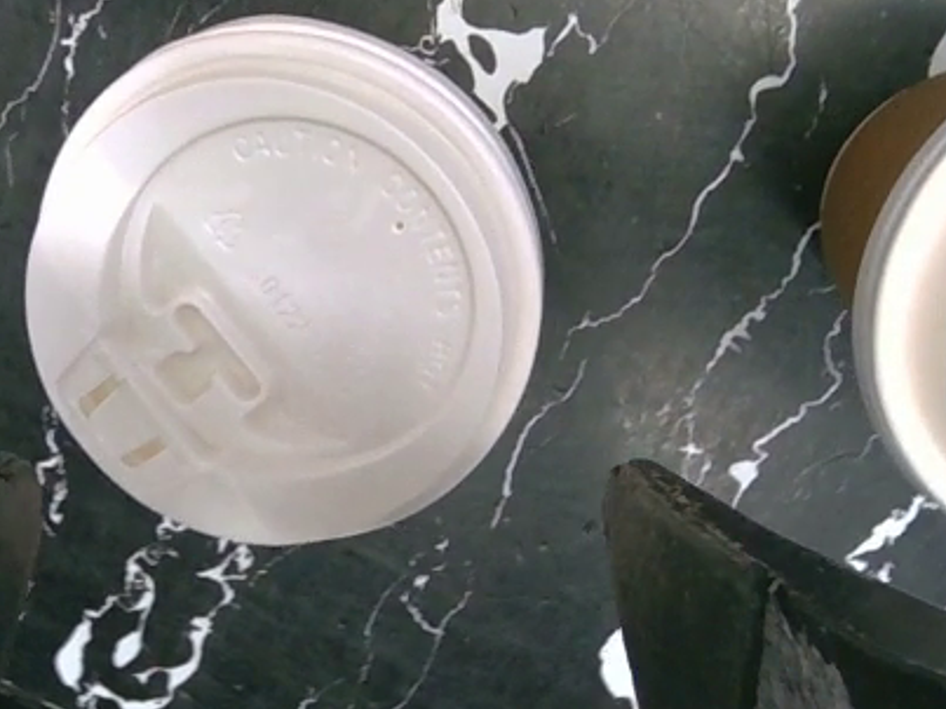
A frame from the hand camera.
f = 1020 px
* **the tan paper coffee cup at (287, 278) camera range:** 6.4 inches.
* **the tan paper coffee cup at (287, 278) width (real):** 3.3 inches.
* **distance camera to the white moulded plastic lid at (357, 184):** 6.1 inches.
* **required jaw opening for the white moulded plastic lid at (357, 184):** 3.2 inches.
